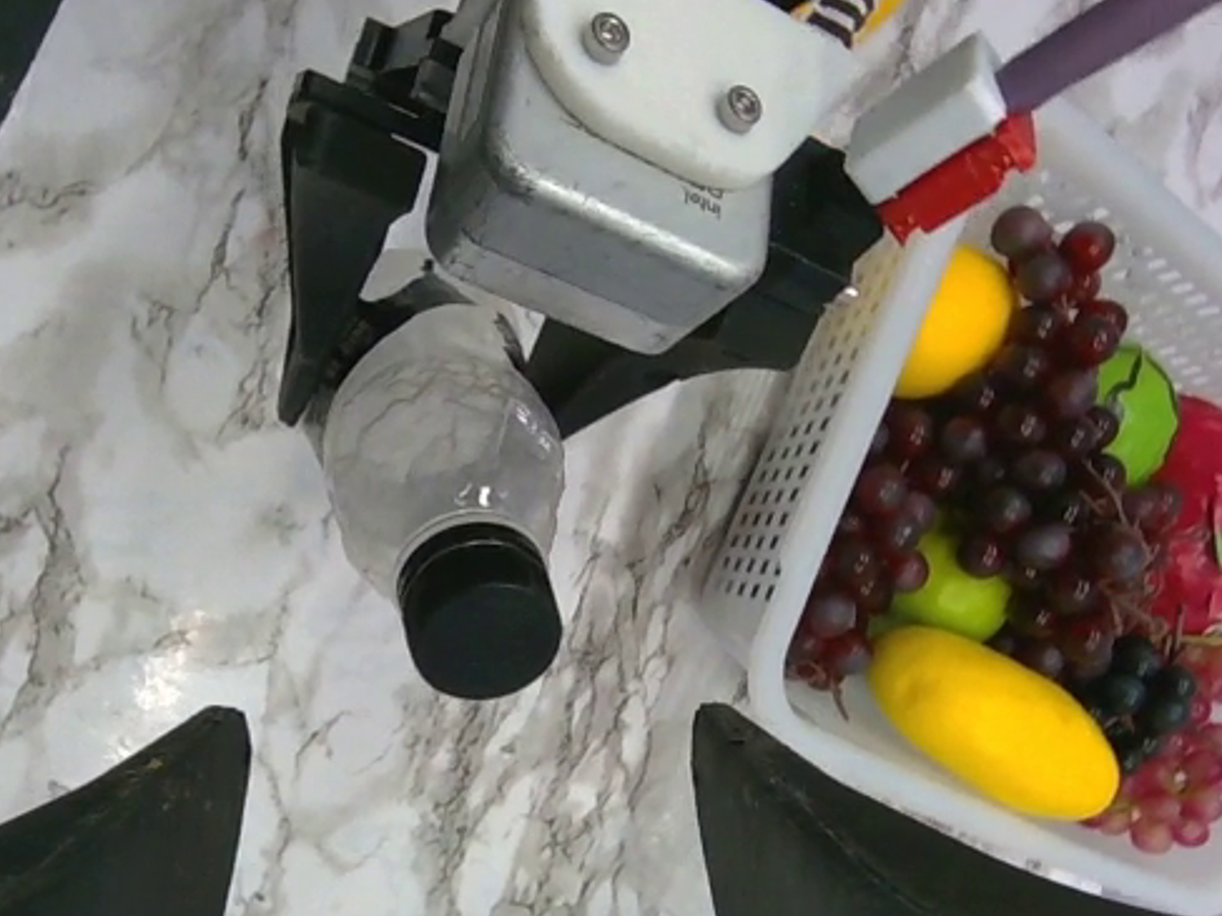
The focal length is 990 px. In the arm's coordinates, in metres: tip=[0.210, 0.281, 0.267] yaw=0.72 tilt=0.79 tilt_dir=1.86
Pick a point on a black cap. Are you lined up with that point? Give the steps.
Black cap: pixel (480, 608)
Going straight down, the gripper lands at: (234, 553)
Offset right in the picture ~ 0.014 m
Offset up in the picture ~ 0.013 m, after correcting for the viewing angle (in raw pixels, the point is below the landing spot)
Picture right, in the arm's axes = (cos(yaw), sin(yaw)) = (cos(0.72), sin(0.72)) = (0.752, 0.659)
Picture up, in the arm's axes = (-sin(yaw), cos(yaw)) = (-0.659, 0.752)
Move = offset right * picture right + offset up * picture up = 0.014 * (0.752, 0.659) + 0.013 * (-0.659, 0.752) = (0.002, 0.019) m
Goal = tip + move = (0.210, 0.281) + (0.002, 0.019) = (0.212, 0.300) m
Length of the move = sqrt(0.002**2 + 0.019**2) = 0.019 m
Lined up (within 0.02 m)? 0.019 < 0.02, so yes
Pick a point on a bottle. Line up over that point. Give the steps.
Bottle: pixel (435, 437)
Going straight down, the gripper lands at: (234, 553)
Offset right in the picture ~ 0.018 m
Offset up in the picture ~ 0.044 m
Picture right, in the arm's axes = (cos(yaw), sin(yaw)) = (cos(0.72), sin(0.72)) = (0.752, 0.659)
Picture up, in the arm's axes = (-sin(yaw), cos(yaw)) = (-0.659, 0.752)
Move = offset right * picture right + offset up * picture up = 0.018 * (0.752, 0.659) + 0.044 * (-0.659, 0.752) = (-0.015, 0.045) m
Goal = tip + move = (0.210, 0.281) + (-0.015, 0.045) = (0.195, 0.326) m
Length of the move = sqrt((-0.015)**2 + 0.045**2) = 0.047 m
Lined up before the move (within 0.02 m)? 0.047 >= 0.02, so no
